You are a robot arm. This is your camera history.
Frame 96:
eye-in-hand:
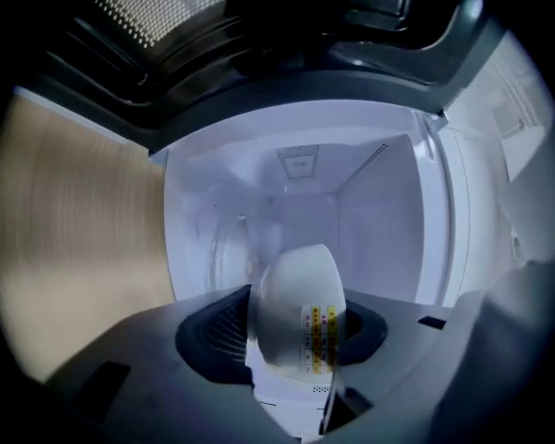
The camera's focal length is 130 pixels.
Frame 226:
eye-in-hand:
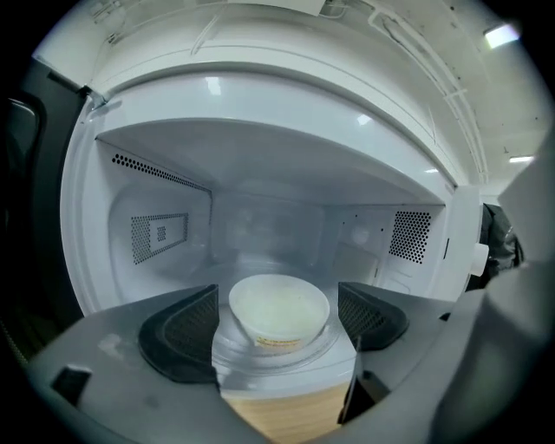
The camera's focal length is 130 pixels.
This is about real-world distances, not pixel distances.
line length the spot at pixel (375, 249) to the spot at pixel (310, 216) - 0.165 metres
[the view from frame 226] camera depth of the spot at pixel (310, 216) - 0.310 metres
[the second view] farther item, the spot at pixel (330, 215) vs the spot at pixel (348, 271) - the spot at pixel (330, 215)
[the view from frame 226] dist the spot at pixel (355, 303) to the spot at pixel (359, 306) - 0.004 metres
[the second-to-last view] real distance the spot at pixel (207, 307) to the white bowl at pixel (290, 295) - 0.053 metres
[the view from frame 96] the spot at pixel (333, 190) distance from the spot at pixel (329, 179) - 0.066 metres
